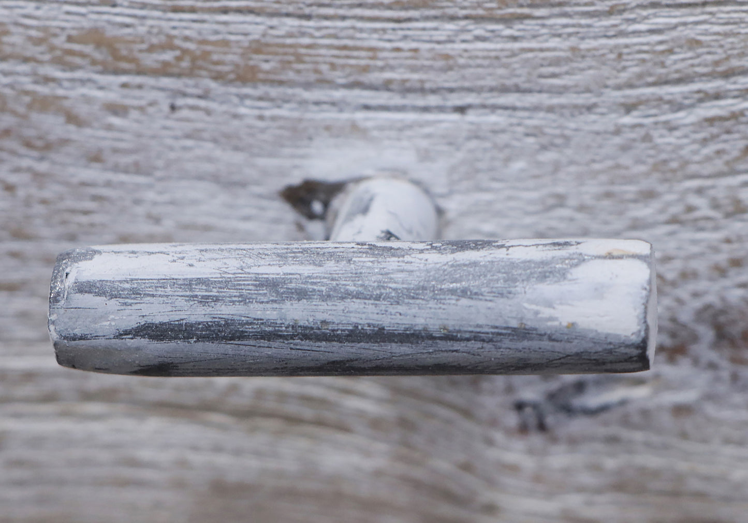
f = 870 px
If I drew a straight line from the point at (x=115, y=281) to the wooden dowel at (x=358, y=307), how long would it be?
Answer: Roughly 2.7 centimeters.
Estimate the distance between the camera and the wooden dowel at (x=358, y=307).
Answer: The depth is 9.4 centimeters.
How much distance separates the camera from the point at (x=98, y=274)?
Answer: 9.7 centimeters from the camera.
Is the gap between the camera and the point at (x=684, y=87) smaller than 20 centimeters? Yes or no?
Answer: yes
